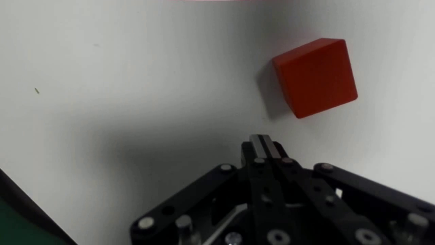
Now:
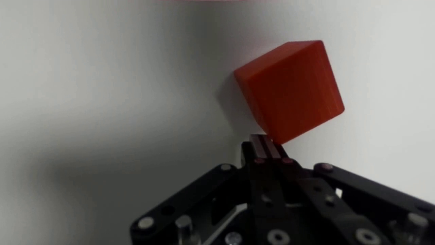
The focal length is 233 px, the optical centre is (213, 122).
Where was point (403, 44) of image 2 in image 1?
out of view
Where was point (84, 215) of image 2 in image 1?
[158, 142]
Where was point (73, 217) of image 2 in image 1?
[150, 143]
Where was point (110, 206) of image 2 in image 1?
[177, 138]
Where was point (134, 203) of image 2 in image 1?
[195, 138]
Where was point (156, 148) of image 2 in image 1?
[217, 95]
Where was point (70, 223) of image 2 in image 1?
[147, 147]
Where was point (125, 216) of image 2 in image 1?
[187, 148]
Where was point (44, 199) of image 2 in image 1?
[131, 126]
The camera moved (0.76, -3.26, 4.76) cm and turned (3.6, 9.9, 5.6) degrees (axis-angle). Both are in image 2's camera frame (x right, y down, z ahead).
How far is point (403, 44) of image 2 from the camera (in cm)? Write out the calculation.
Same point in image 1: out of view, so can't triangulate
Depth by eye ≈ 19.0 cm
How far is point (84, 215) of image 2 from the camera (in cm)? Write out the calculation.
Same point in image 1: (158, 142)
Lens distortion: small
Without the rotation = (158, 142) rotated by (-3.6, -9.9, -5.6) degrees = (116, 166)
Disparity in y = 166 - 215 = -49 px
Pixels from centre = 166 - 122 = 44 px
Depth = (focal length · move down - pixels from centre · move ahead) / disparity = (233 · (-3.26) - 44 · 4.76) / (-49) = (-759.58 - 209.44) / (-49) = -969.02 / (-49) = 19.8 cm
